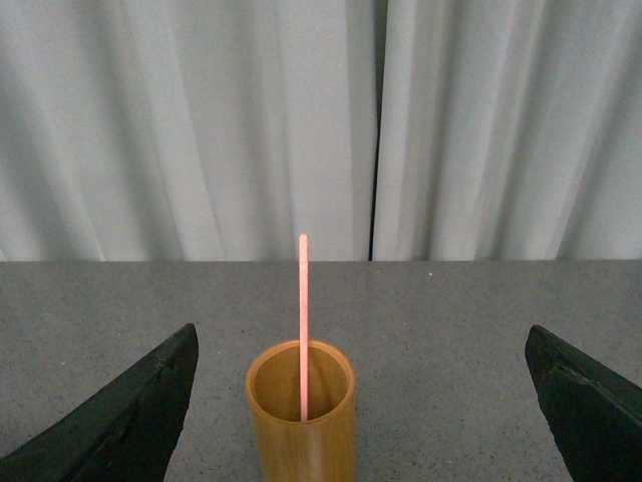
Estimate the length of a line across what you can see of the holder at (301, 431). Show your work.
True size ≈ 7.0 cm
Opposite edges: (251, 410), (353, 410)
Apparent size = 353 − 251 = 102 px
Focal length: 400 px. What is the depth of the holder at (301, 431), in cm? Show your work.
Depth = focal length × true size / apparent size = 400 × 7.0 / 102 = 27.5 cm
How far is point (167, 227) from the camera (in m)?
0.688
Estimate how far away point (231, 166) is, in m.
0.592
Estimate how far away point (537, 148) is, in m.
0.591
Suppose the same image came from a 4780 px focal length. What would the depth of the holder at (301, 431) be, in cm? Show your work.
Depth = focal length × true size / apparent size = 4780 × 7.0 / 102 = 328.0 cm
